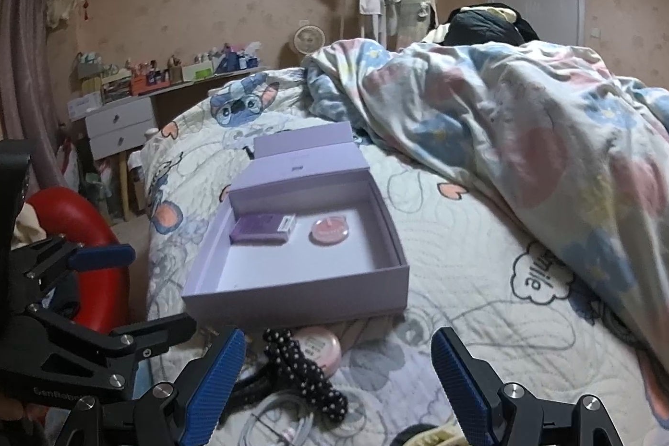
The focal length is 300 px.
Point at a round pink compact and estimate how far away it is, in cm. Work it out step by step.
Pixel: (328, 231)
Endpoints: (309, 233), (348, 228)
Apparent size = sqrt((348 - 309)**2 + (233 - 228)**2) = 39 px
Real size ~ 5.3 cm
Distance from the camera = focal length * real size / apparent size = 300 * 5.3 / 39 = 40.8 cm
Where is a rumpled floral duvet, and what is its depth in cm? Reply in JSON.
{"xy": [560, 137], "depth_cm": 29.6}
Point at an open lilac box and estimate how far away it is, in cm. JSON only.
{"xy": [296, 293], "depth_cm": 26.2}
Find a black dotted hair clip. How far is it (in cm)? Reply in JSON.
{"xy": [306, 375], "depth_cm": 22.1}
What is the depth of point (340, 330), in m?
0.287
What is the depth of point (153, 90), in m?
1.303
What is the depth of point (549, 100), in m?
0.307
